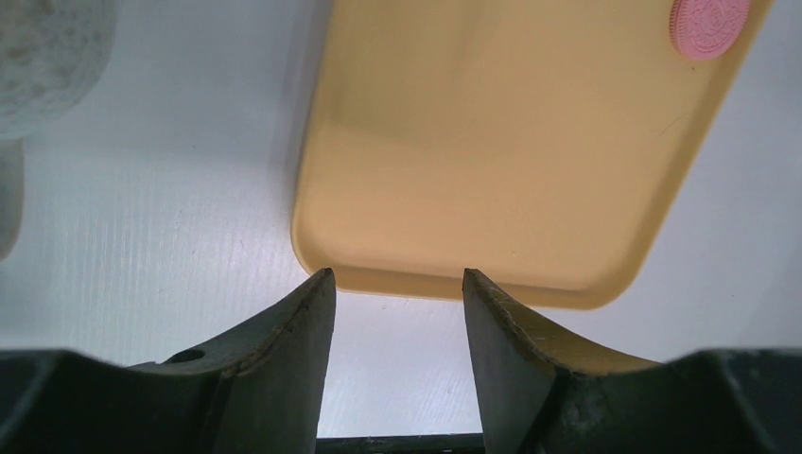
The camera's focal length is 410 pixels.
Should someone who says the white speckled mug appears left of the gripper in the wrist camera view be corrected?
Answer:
No
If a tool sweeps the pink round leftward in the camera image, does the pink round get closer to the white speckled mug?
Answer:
Yes
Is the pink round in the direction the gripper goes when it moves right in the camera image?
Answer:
Yes
